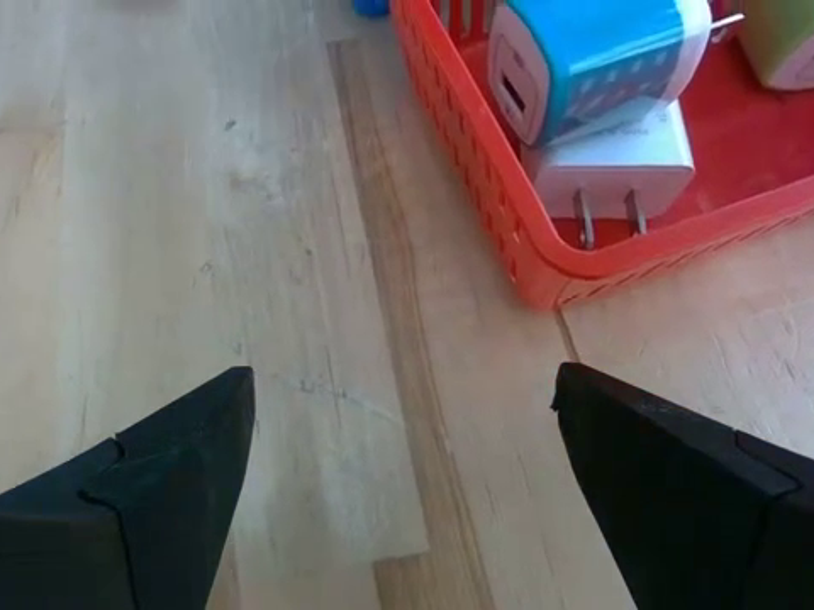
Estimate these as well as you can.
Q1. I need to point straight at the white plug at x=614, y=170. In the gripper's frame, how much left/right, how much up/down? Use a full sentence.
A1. The sideways and vertical offset from the gripper's axis to the white plug at x=614, y=170 is 0.047m to the right and 0.040m up.

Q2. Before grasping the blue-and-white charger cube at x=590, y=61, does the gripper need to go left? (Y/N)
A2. N.

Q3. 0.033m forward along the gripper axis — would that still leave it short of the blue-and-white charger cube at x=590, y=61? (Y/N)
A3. N.

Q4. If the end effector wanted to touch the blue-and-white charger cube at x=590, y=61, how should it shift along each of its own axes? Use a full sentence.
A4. The fingertips will meet the blue-and-white charger cube at x=590, y=61 after a gripper-frame move of 0.033m to the right, 0.063m up and 0.021m forward.

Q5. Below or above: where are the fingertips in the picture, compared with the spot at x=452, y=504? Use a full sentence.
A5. In the picture, the fingertips are above the spot at x=452, y=504.

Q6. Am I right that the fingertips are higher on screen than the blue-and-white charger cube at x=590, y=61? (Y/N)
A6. N.

